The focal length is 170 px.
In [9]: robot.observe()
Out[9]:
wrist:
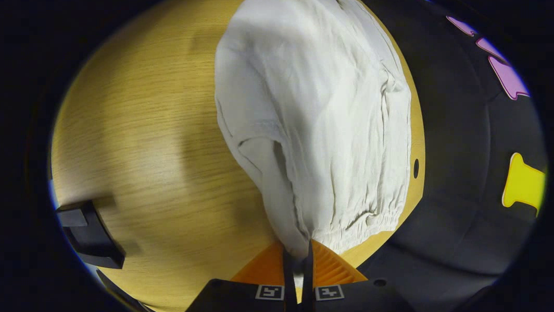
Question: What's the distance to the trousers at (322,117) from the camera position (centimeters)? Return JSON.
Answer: {"answer_cm": 14.1}

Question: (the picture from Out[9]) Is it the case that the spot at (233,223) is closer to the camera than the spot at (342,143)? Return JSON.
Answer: {"answer": true}

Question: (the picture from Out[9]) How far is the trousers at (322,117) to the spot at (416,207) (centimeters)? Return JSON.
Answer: {"answer_cm": 56.9}

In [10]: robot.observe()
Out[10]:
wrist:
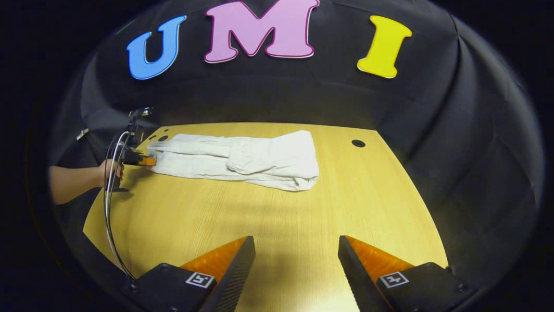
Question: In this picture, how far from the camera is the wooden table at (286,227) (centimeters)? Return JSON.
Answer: {"answer_cm": 33.1}

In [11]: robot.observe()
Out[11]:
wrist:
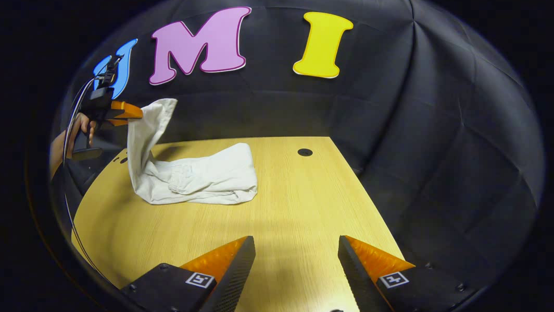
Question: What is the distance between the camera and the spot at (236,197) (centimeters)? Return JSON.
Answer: {"answer_cm": 41.5}

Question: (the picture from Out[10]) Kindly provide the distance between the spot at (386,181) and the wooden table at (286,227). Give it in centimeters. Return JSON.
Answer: {"answer_cm": 34.4}

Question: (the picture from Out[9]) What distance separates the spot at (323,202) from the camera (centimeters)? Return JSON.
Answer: {"answer_cm": 14.2}

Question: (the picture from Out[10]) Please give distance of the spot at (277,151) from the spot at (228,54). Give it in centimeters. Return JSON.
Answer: {"answer_cm": 42.5}

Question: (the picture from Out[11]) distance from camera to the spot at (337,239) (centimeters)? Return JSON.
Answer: {"answer_cm": 29.9}

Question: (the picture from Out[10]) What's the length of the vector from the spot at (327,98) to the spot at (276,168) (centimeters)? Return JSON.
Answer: {"answer_cm": 37.1}

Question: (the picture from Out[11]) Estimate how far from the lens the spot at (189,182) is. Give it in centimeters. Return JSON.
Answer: {"answer_cm": 44.0}

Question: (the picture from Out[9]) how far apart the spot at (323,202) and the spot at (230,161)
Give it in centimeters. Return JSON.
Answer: {"answer_cm": 9.1}

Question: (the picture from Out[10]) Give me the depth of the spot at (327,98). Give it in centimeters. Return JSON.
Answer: {"answer_cm": 58.9}

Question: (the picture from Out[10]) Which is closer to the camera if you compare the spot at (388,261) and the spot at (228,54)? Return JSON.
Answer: {"answer": "spot at (388,261)"}

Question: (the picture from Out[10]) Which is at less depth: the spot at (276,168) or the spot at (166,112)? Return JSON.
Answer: {"answer": "spot at (276,168)"}

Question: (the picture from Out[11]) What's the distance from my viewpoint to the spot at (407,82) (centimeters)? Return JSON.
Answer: {"answer_cm": 47.2}

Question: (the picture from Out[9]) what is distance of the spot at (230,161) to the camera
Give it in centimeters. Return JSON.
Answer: {"answer_cm": 10.9}

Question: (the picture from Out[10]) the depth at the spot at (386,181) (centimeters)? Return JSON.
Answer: {"answer_cm": 42.7}

